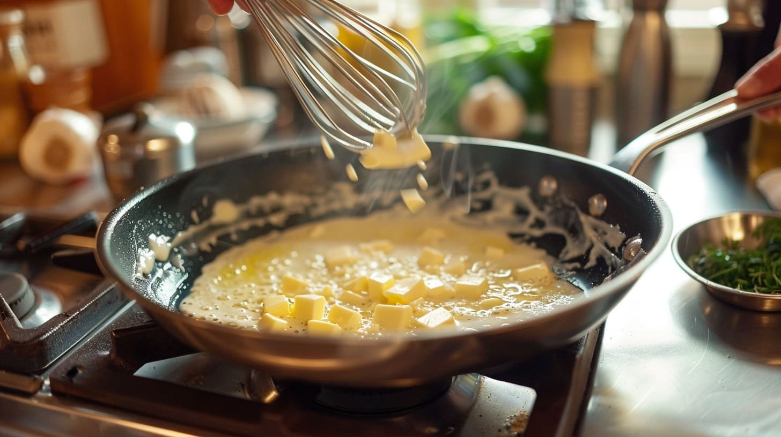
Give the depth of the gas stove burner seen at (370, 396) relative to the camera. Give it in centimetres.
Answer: 51.6 cm.
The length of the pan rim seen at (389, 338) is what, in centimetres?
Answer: 27.0 cm.
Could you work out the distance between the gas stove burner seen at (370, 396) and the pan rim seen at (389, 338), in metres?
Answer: 0.072 m.
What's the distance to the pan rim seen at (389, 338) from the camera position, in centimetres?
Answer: 45.5 cm.
